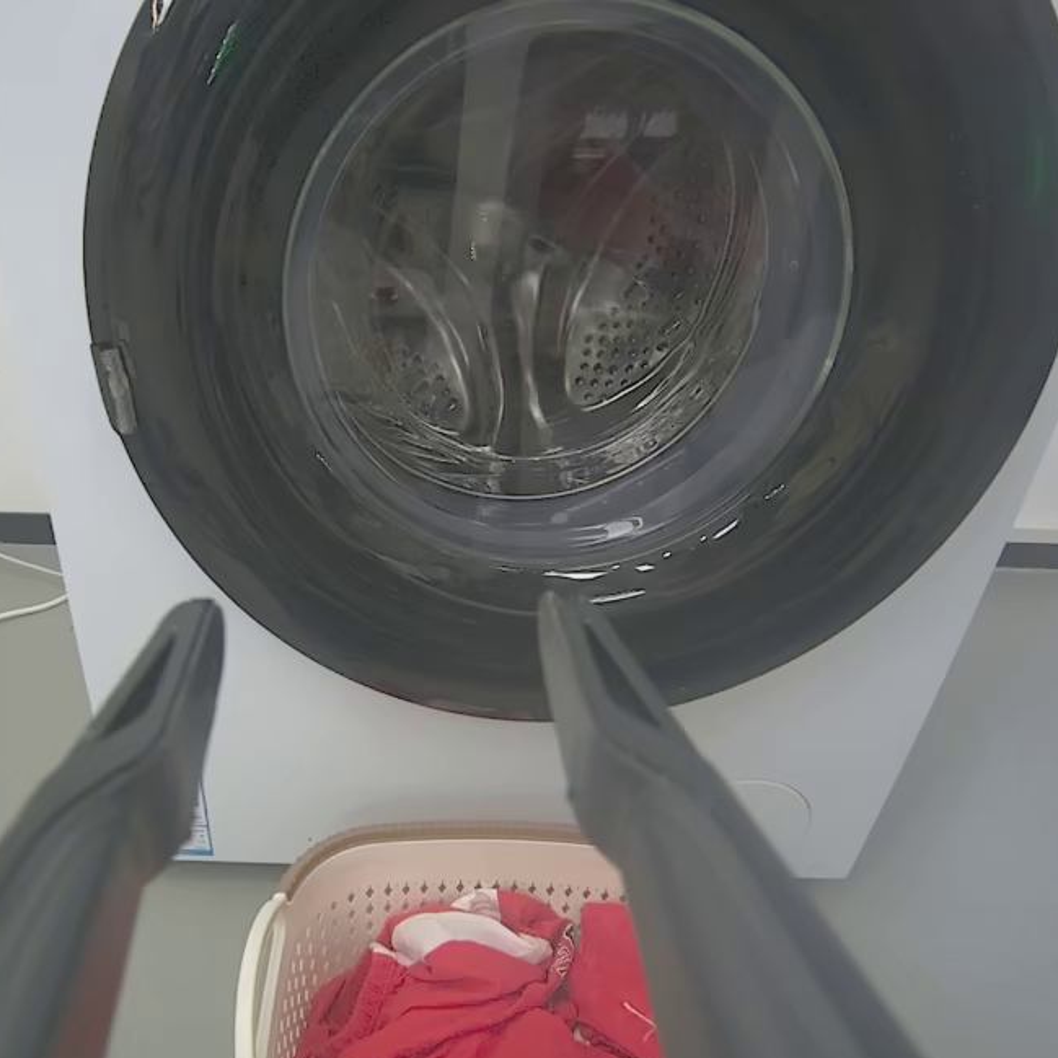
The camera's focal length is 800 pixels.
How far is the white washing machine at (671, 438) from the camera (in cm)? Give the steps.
Physical span ≈ 59.8 cm
Edges: (38, 438), (1045, 438)
Span in pixels = 1045 − 38 = 1007 px
Depth = focal length × physical span / span in pixels = 800 × 59.8 / 1007 = 47.5 cm
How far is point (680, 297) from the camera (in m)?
0.468
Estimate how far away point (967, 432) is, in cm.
41.8
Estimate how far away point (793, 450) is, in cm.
45.6
